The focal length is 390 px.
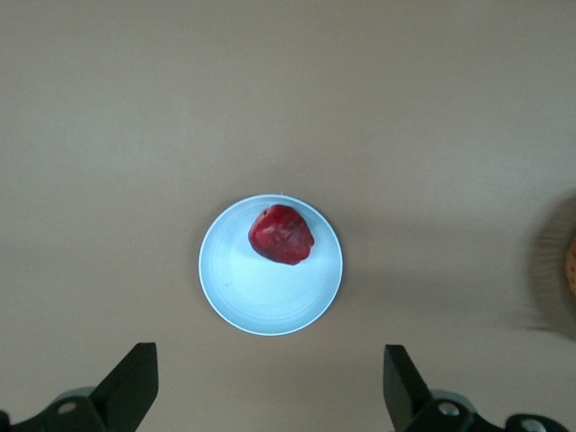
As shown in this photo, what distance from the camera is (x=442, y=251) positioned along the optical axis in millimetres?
565

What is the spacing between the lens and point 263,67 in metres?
0.533

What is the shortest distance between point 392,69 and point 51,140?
483mm

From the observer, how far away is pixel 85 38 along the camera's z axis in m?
0.522

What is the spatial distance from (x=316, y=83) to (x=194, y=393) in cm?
48.8

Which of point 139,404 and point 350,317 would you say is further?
point 350,317

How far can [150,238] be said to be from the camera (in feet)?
1.801

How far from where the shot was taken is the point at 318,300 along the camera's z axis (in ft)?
1.803

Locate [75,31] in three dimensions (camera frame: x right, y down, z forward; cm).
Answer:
(-28.5, -24.8, 52.0)

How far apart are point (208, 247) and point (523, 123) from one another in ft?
1.599

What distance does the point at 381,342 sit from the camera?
57.5cm

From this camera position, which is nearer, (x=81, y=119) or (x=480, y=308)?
(x=81, y=119)

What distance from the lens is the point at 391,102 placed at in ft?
1.780

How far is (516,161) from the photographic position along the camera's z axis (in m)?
0.556

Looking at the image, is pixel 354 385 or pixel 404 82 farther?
pixel 354 385

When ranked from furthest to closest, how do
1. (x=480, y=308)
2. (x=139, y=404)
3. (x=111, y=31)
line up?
(x=480, y=308) > (x=111, y=31) > (x=139, y=404)

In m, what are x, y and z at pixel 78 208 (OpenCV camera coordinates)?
(-0.294, -0.010, 0.542)

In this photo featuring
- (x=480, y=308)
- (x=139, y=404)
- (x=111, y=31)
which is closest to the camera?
(x=139, y=404)

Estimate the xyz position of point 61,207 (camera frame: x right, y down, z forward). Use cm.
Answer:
(-31.7, -1.2, 54.1)

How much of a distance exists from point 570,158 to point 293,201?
416 mm

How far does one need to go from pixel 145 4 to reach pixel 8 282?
0.434m

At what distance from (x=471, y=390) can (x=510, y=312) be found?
137 mm

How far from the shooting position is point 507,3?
53.6 cm
